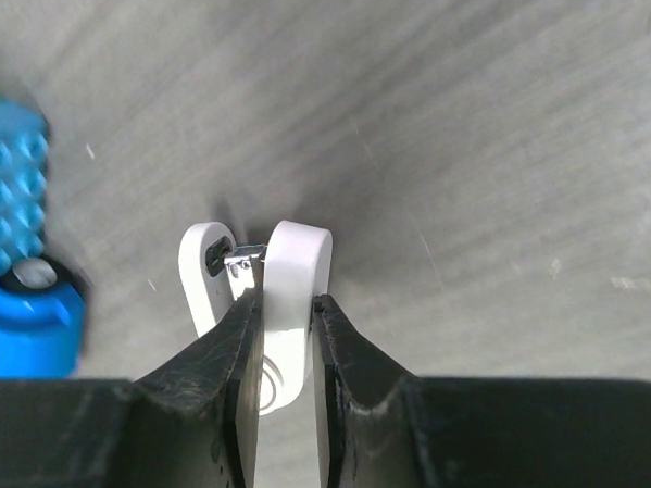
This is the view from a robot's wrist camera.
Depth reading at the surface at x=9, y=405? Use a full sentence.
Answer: Judging by eye, the surface at x=9, y=405 is 3.1 cm from the camera.
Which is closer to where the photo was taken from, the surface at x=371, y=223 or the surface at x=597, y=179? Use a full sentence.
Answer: The surface at x=371, y=223 and the surface at x=597, y=179 differ in depth, and the closer of them is the surface at x=597, y=179.
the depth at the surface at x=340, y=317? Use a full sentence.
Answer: The surface at x=340, y=317 has a depth from the camera of 11.7 cm.
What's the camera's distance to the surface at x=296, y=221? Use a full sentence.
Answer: From the viewpoint of this photo, the surface at x=296, y=221 is 15.8 cm away.
